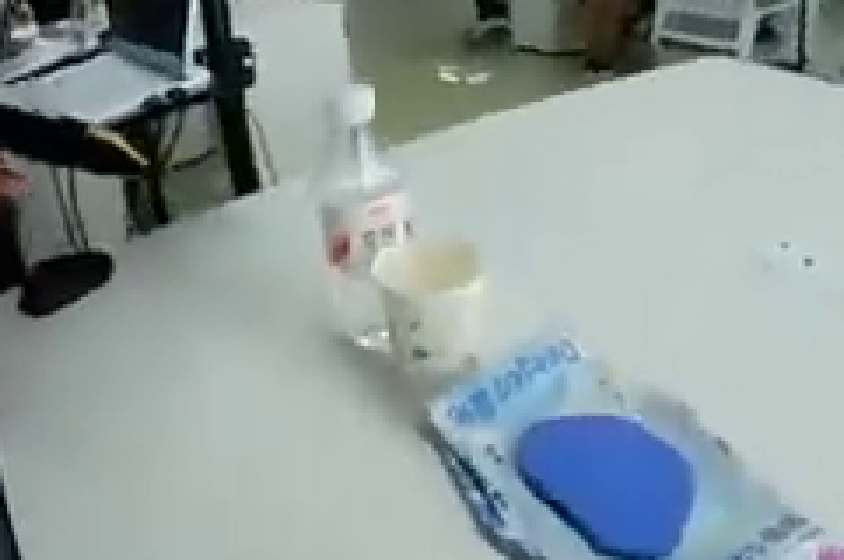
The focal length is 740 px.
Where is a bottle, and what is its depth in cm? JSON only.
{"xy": [358, 187], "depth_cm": 45.1}
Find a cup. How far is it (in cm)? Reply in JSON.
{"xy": [429, 278], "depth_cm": 45.6}
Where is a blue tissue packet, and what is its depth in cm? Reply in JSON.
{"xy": [593, 477], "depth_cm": 37.9}
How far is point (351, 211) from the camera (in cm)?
45.4
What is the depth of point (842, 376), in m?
0.457
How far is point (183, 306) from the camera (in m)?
0.576
